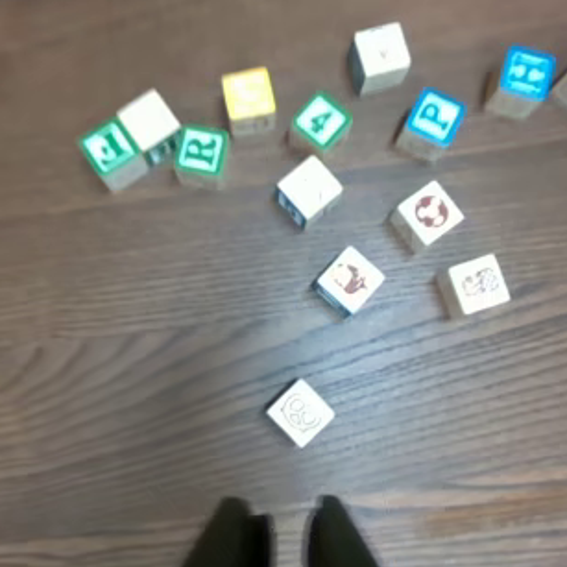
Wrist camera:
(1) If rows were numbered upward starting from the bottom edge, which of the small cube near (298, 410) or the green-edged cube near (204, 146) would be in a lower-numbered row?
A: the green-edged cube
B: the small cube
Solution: B: the small cube
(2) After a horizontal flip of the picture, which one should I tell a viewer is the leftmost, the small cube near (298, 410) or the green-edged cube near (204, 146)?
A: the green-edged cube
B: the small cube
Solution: B: the small cube
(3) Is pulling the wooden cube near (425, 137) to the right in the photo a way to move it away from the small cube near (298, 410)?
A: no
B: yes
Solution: B: yes
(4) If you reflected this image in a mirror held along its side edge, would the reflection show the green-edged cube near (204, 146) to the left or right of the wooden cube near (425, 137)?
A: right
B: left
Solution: A: right
